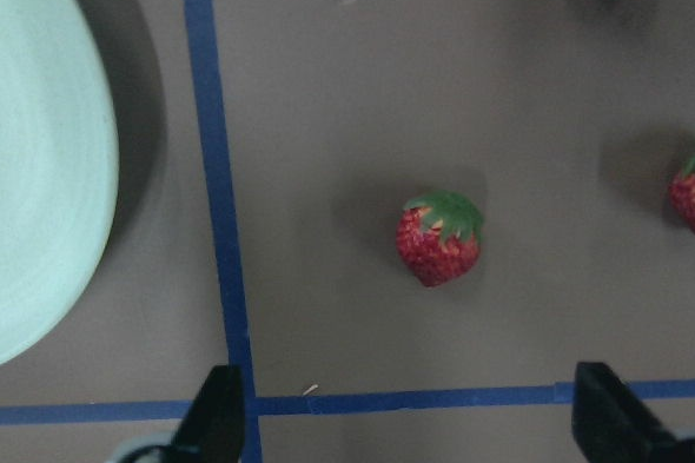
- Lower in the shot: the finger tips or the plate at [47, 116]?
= The finger tips
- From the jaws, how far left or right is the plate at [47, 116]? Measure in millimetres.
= left by 121
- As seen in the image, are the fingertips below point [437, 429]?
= No
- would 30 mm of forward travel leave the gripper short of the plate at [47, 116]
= Yes
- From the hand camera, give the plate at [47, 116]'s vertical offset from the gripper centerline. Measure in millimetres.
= up by 75
